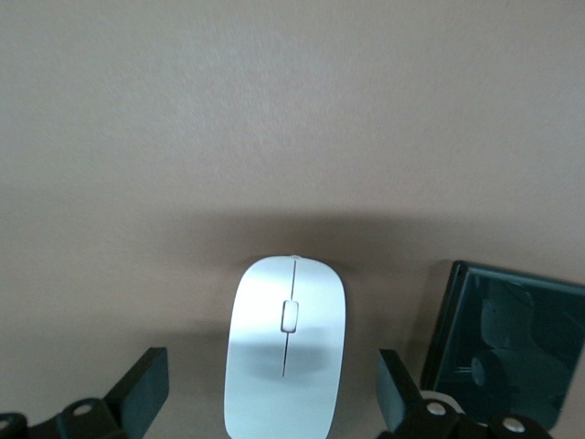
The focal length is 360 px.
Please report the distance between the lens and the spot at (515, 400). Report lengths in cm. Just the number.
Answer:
19.4
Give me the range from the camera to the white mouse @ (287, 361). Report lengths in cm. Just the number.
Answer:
17.8
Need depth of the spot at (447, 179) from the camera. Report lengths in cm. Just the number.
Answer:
18.2
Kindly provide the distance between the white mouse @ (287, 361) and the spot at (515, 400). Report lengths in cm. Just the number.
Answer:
13.0
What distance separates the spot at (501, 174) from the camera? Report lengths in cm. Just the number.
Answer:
18.2
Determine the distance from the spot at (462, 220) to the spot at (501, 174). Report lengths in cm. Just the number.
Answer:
3.0
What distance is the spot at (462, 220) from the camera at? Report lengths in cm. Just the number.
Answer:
18.6
